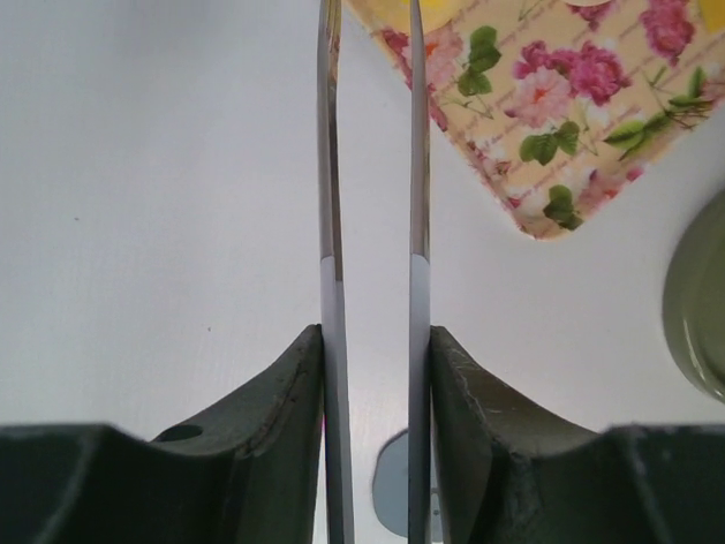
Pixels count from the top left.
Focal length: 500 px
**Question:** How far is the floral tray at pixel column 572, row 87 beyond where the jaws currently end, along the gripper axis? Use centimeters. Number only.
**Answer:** 17.7

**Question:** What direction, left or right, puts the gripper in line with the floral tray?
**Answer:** right

